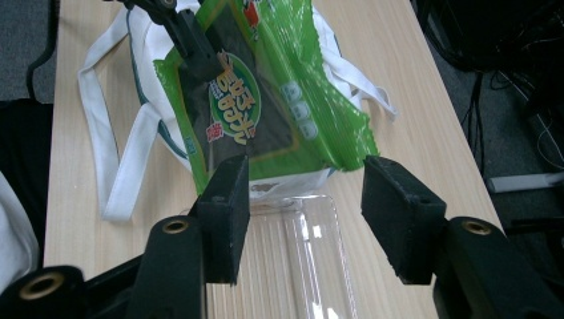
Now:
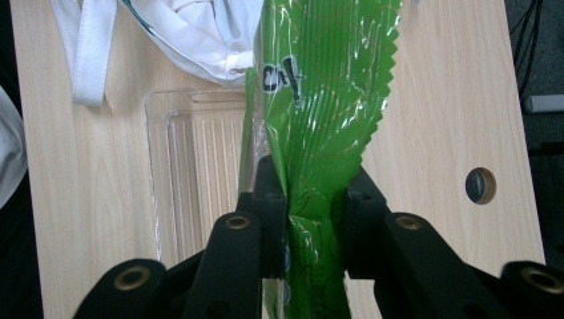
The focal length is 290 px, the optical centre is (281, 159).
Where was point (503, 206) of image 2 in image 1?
hidden
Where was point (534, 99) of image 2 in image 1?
[493, 180]
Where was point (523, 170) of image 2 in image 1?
hidden
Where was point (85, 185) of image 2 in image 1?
hidden
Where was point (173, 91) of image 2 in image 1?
[191, 201]
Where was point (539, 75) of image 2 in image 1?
[492, 159]
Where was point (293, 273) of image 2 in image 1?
moved
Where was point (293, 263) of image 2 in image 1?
moved
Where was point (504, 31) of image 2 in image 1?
[462, 137]
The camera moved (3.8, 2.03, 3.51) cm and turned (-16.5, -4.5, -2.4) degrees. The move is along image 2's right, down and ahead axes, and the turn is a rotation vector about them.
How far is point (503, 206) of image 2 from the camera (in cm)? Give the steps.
Same point in image 1: hidden, so can't triangulate
Depth by eye ≈ 38.5 cm
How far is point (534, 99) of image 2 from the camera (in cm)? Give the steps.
Same point in image 1: (493, 180)
Lens distortion: small
Corrected for the turn = (493, 180) rotated by (16.5, 4.5, 2.4) degrees = (535, 104)
Shift in y = 104 − 99 = 5 px, too small to triangulate
Depth by eye ≈ 97.9 cm
